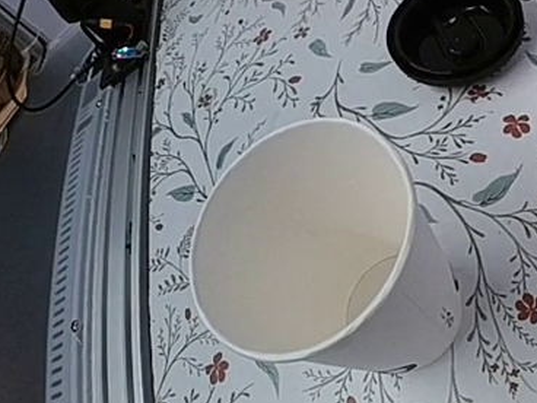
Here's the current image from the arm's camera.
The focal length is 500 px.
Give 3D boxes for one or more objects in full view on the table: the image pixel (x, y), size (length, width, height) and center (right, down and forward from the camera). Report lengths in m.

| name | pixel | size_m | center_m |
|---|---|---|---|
| white cup | [317, 244] | [0.084, 0.083, 0.108] | [0.038, 0.034, 0.203] |

